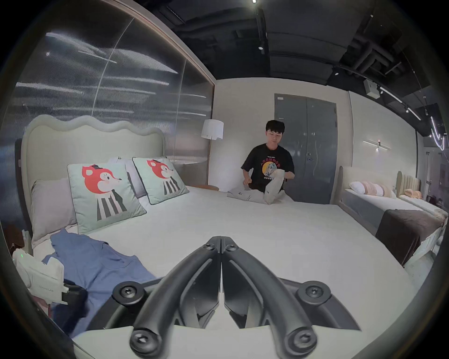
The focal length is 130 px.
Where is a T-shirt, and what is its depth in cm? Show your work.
Pixel: (265, 160)
Edge pixels: (251, 174), (288, 151)
Apparent size = √((288 − 251)² + (174 − 151)²) = 44 px
Actual size ≈ 47.5 cm
Depth = focal length × actual size ÷ apparent size = 130 × 47.5 ÷ 44 = 140.3 cm
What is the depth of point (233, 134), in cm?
273.8
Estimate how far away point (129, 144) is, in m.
1.011
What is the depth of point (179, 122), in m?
1.813
